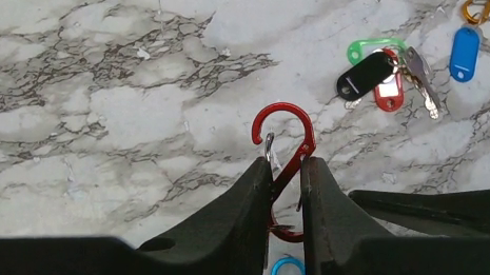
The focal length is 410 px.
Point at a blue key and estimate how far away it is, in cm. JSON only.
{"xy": [464, 54], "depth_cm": 33.8}
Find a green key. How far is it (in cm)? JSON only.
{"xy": [363, 50], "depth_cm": 31.7}
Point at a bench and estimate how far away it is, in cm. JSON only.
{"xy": [124, 99], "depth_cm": 26.8}
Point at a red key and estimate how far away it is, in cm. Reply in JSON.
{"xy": [390, 97], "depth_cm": 31.3}
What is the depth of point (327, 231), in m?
0.081
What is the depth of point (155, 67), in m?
0.277
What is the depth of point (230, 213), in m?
0.092
